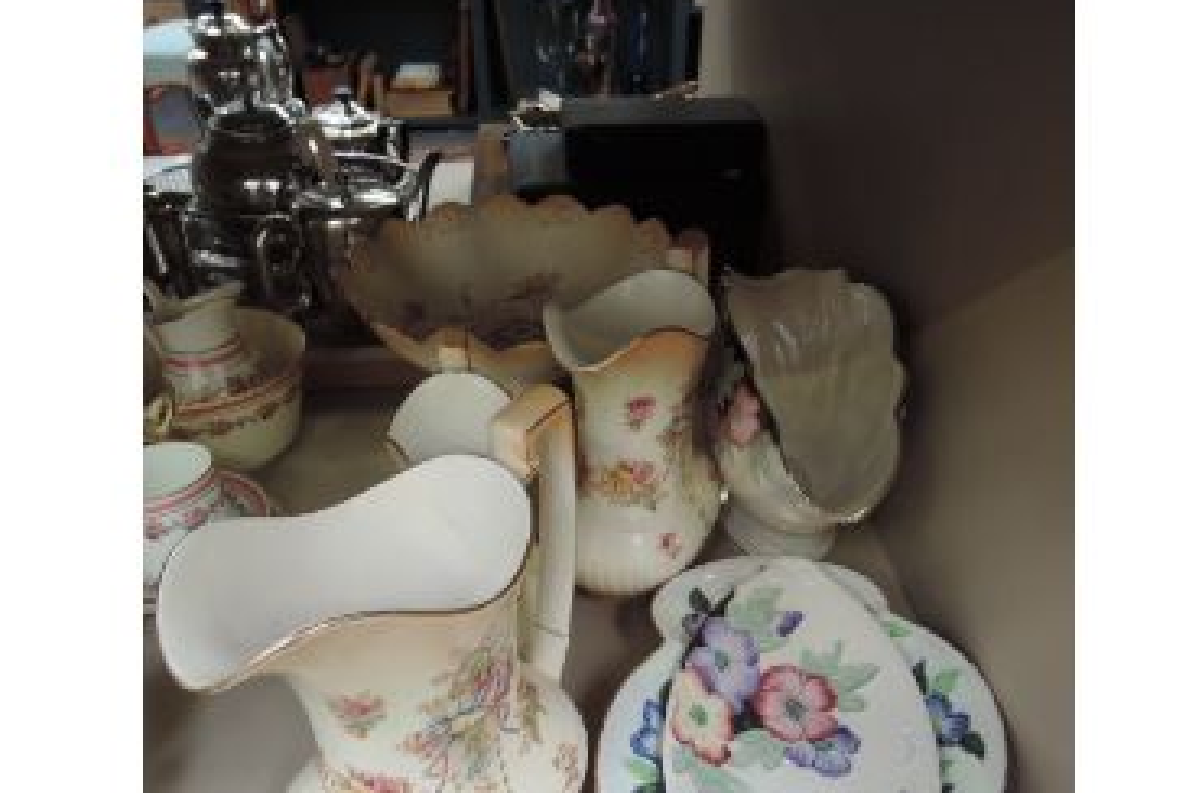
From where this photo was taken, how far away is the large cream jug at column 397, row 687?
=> Roughly 865 mm.
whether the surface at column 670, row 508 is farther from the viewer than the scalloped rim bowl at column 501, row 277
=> No.
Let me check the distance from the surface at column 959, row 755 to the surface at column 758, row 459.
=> Roughly 275 mm.
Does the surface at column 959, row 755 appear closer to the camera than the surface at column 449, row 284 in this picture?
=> Yes.
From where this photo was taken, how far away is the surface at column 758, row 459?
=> Roughly 1182 mm.
